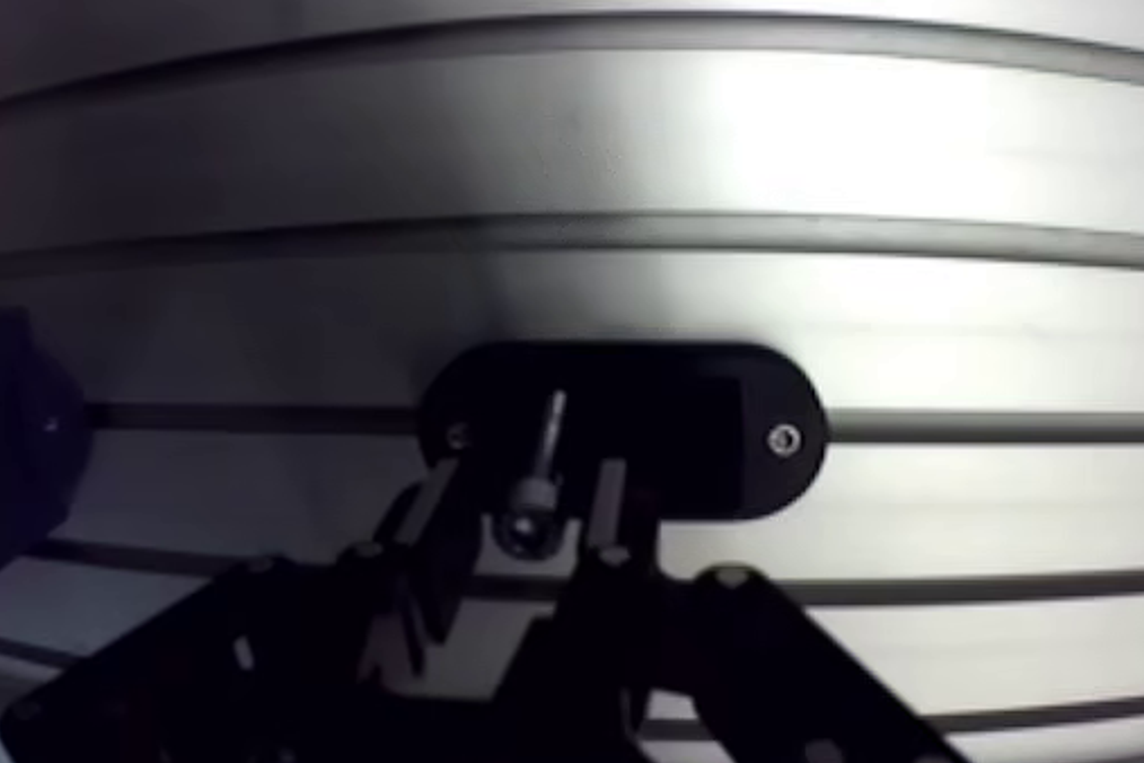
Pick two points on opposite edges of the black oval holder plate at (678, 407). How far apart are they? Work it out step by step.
True size ~ 10.3 cm
Edge pixels: (418, 432), (826, 432)
Size in the image = 826 - 418 = 408 px
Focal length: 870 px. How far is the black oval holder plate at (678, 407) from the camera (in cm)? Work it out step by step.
Distance from the camera = focal length * true size / size in the image = 870 * 10.3 / 408 = 22.0 cm
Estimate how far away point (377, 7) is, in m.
0.191
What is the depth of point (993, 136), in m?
0.199
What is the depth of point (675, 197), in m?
0.206
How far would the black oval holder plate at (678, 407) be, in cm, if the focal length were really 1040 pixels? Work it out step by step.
Distance from the camera = focal length * true size / size in the image = 1040 * 10.3 / 408 = 26.3 cm
